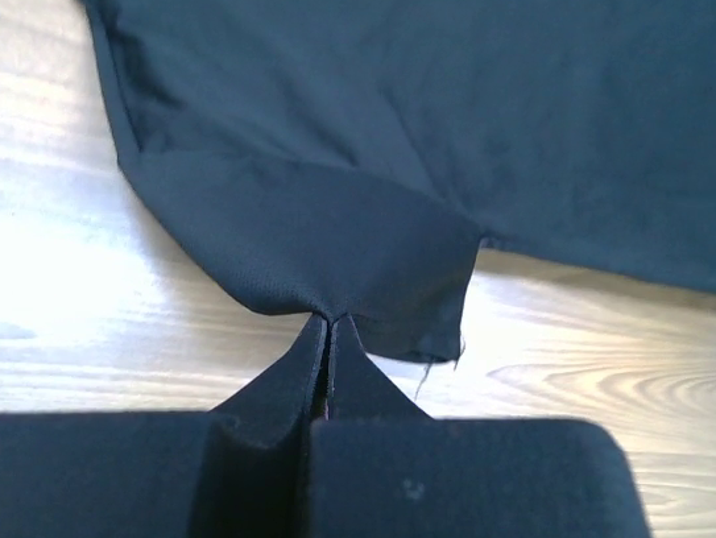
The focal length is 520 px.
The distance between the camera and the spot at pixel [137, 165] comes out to 0.26 m.
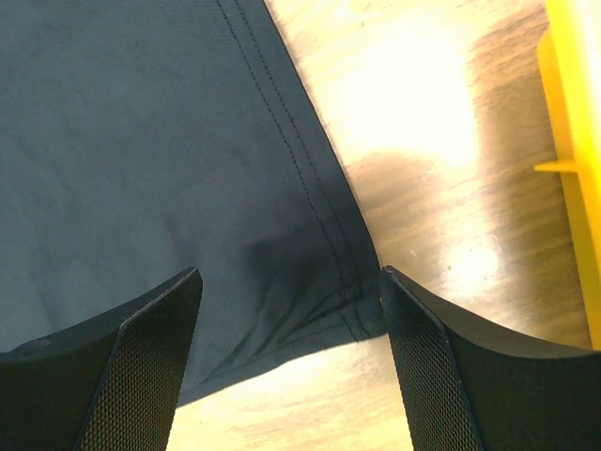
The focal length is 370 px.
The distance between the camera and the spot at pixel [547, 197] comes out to 0.15 m.
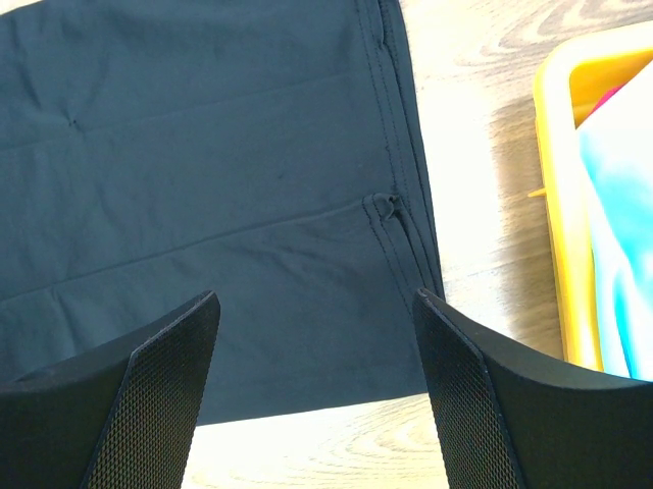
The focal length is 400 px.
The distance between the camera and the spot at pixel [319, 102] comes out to 0.26 m.
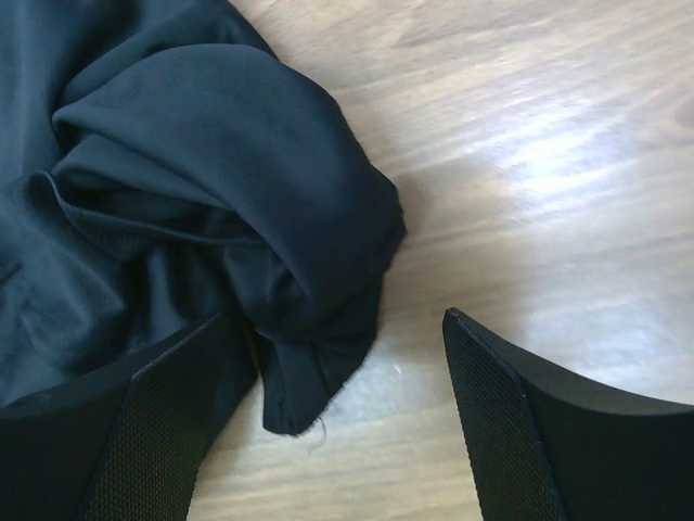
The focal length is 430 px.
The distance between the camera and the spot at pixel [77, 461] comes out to 0.07 m.
